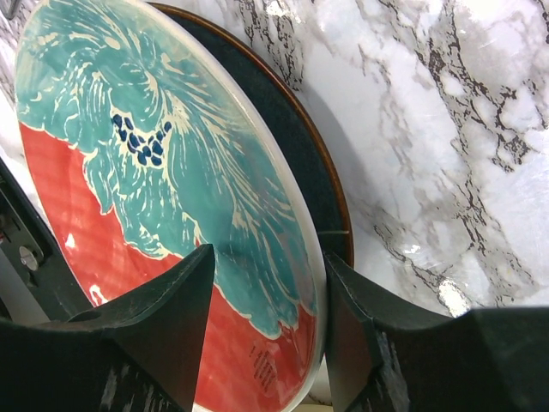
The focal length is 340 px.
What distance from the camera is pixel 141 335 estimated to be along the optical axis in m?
0.073

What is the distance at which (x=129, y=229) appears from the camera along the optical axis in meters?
0.204

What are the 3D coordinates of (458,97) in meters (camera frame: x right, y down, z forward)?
(0.066, -0.040, 0.121)

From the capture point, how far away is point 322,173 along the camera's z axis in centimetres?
12.8

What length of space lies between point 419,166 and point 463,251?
0.041 meters

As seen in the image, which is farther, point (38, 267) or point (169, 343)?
point (38, 267)

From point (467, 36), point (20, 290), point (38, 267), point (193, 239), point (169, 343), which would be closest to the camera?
point (169, 343)

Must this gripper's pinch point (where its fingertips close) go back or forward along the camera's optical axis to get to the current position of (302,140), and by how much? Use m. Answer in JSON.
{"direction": "back", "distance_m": 0.021}

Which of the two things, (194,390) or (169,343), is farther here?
(194,390)

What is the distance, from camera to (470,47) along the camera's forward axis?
0.114m

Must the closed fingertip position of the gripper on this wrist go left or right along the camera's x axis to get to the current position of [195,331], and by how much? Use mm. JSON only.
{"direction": "left", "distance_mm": 23}

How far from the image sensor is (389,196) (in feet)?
0.483

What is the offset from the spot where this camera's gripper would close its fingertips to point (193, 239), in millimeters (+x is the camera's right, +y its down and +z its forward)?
(-37, -3, 25)

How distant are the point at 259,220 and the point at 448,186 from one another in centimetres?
7.6

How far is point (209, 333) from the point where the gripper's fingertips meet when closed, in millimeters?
65

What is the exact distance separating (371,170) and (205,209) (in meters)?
0.078

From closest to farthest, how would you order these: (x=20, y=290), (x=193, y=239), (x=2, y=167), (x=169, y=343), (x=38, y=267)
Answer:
(x=169, y=343) < (x=193, y=239) < (x=2, y=167) < (x=38, y=267) < (x=20, y=290)

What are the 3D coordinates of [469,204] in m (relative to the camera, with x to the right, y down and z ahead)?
(0.076, -0.001, 0.132)

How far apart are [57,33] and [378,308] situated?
182 mm

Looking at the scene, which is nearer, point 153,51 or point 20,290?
point 153,51

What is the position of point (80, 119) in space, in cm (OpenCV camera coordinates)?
(-11.1, -4.9, 18.8)

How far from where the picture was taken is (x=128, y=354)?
0.067 metres

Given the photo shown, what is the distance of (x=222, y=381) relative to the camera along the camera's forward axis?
18.0 cm

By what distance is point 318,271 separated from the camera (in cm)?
11.7

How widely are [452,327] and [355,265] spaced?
132 millimetres

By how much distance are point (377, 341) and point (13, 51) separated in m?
0.314

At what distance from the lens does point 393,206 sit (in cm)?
14.8
